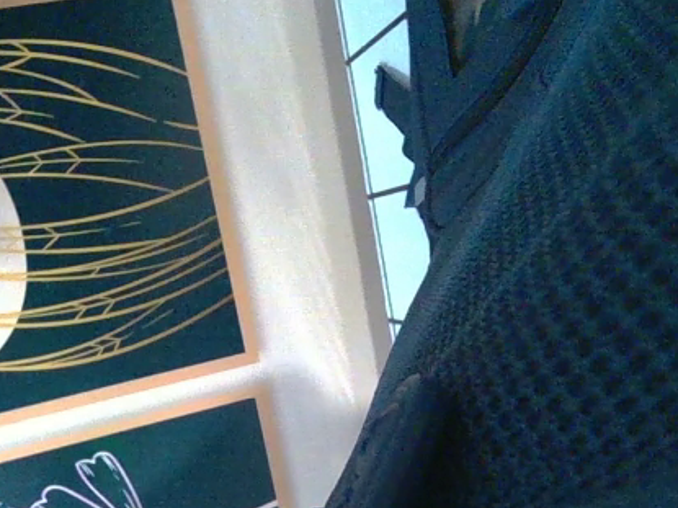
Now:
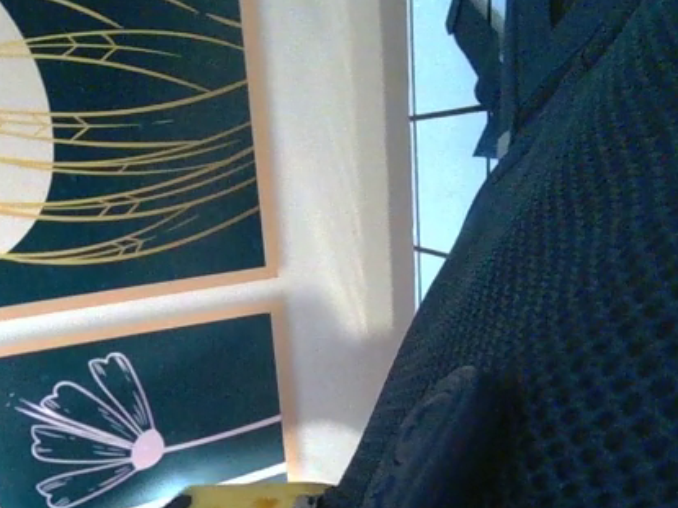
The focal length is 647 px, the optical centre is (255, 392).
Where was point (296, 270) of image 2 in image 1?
[277, 353]
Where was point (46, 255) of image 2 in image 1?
[25, 362]
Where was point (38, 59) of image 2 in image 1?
[6, 178]
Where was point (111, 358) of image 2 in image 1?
[98, 458]
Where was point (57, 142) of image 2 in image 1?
[30, 253]
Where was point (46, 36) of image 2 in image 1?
[13, 157]
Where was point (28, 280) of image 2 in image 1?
[9, 387]
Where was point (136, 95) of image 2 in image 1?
[102, 202]
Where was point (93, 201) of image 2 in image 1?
[69, 306]
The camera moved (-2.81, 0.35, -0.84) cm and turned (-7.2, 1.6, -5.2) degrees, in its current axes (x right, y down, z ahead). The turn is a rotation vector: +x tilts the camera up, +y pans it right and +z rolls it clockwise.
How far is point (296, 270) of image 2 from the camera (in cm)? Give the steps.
In image 1: (277, 353)
Lens distortion: small
Without the rotation = (277, 353) rotated by (7.2, -1.6, 5.2) degrees = (266, 272)
Disparity in x = 266 - 296 = -30 px
Pixels from centre = 266 - 255 = 11 px
Depth = (focal length × move right - pixels from centre × move ahead) / disparity = (647 × (-2.81) - 11 × (-0.84)) / (-30) = (-1818.07 - (-9.24)) / (-30) = -1808.83 / (-30) = 60.3 cm
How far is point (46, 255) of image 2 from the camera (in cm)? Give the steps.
In image 1: (25, 362)
Lens distortion: small
Without the rotation = (25, 362) rotated by (7.2, -1.6, 5.2) degrees = (8, 257)
Disparity in x = 8 - 46 = -38 px
Pixels from centre = 8 - 255 = -247 px
Depth = (focal length × move right - pixels from centre × move ahead) / disparity = (647 × (-2.81) - (-247) × (-0.84)) / (-38) = (-1818.07 - 207.48) / (-38) = -2025.55 / (-38) = 53.3 cm
